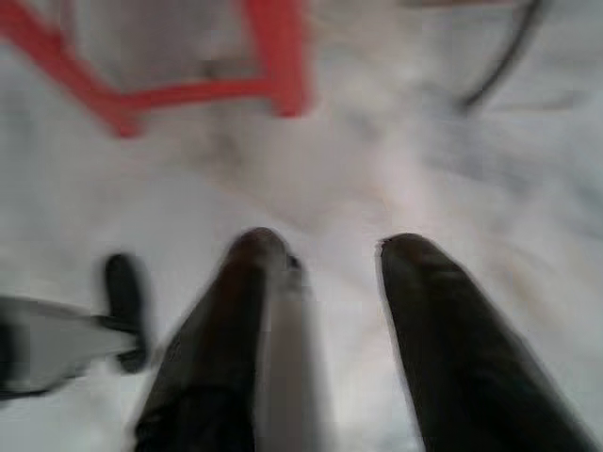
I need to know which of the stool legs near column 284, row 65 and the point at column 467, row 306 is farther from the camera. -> the stool legs near column 284, row 65
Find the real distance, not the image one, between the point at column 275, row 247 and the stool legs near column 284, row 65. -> 406 millimetres
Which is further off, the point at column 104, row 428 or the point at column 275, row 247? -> the point at column 104, row 428
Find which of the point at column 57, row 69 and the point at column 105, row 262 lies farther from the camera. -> the point at column 105, row 262
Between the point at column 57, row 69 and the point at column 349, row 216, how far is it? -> 441 millimetres
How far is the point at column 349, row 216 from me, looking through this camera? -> 642 millimetres
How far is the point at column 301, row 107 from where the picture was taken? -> 613 millimetres
